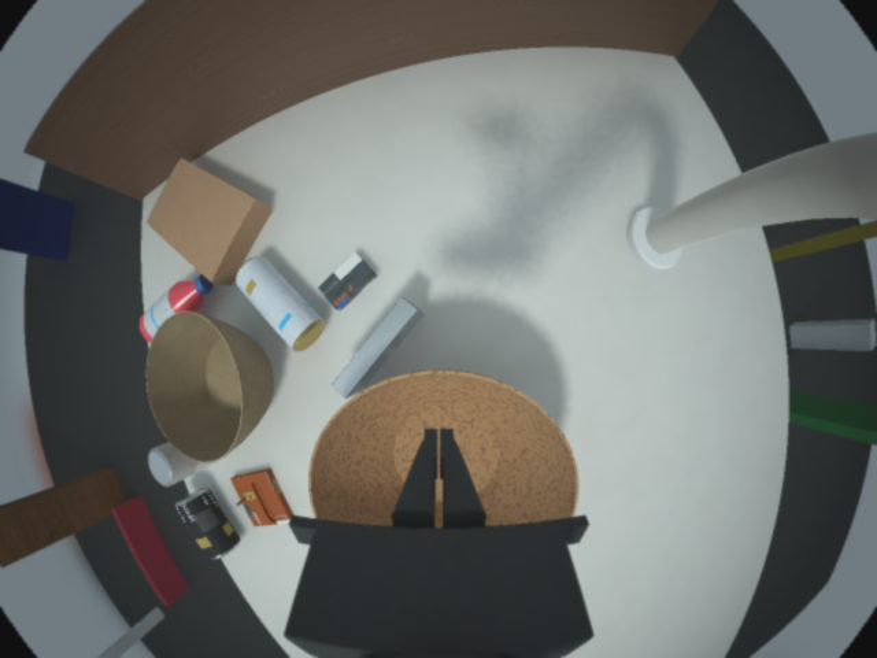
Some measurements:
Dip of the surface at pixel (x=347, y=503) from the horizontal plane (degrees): 71
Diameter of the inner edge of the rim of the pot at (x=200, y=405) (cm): 18.1
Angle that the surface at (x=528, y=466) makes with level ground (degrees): 60
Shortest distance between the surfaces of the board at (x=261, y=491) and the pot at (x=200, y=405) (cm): 6.5
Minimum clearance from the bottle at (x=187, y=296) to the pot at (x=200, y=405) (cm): 3.7
